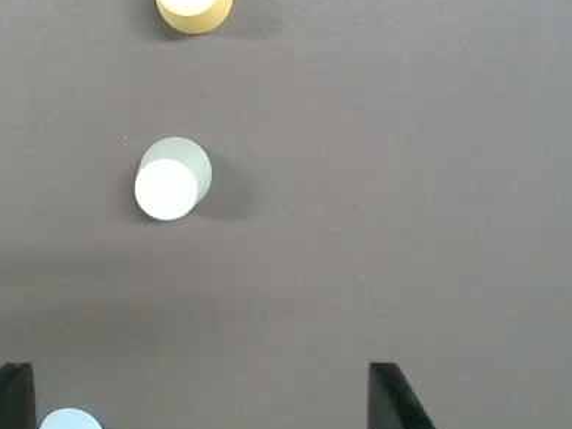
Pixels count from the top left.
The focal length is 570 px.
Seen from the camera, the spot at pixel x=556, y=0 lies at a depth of 23 inches.
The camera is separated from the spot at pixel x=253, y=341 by 25 inches.
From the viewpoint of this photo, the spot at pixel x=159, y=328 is 25 inches away.
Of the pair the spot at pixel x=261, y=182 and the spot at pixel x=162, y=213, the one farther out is the spot at pixel x=261, y=182.
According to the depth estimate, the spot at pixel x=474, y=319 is 26 inches from the camera.
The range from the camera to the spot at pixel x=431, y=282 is 25 inches.
